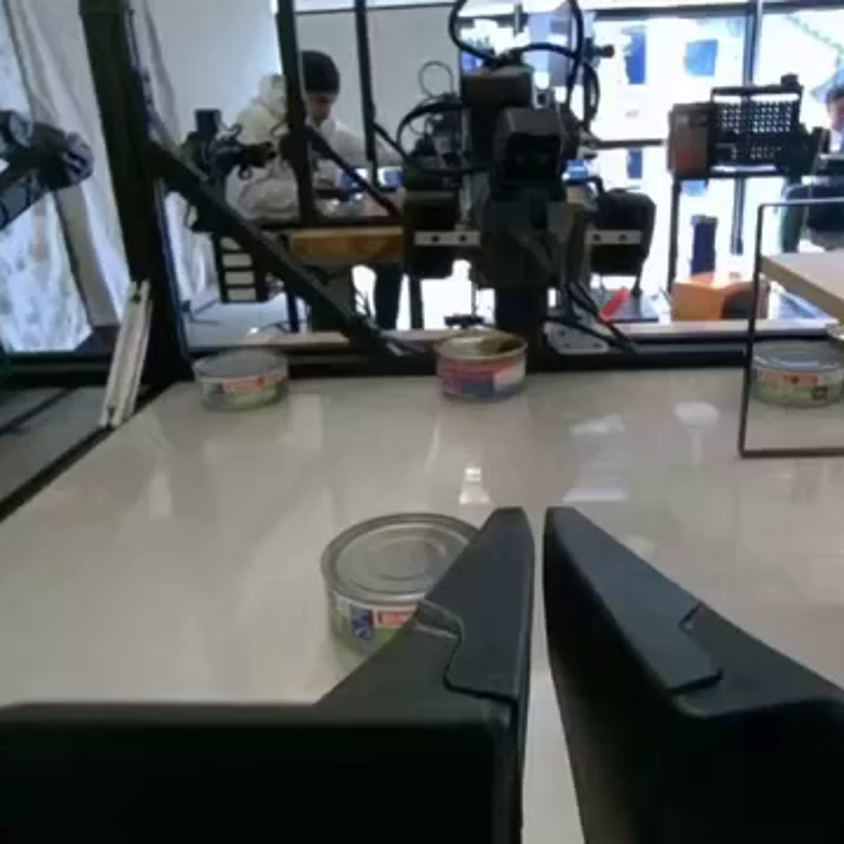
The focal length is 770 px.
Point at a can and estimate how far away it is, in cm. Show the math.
Position in the image: (390, 559)
Opposite edges: (331, 630), (422, 514)
Size in pixels = sqrt((422 - 331)^2 + (630 - 514)^2) = 147 px
Physical size ≈ 7.5 cm
Depth = focal length * physical size / size in pixels = 770 * 7.5 / 147 = 39.3 cm
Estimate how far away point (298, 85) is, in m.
2.195
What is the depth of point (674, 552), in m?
0.446
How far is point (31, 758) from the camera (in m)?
0.035
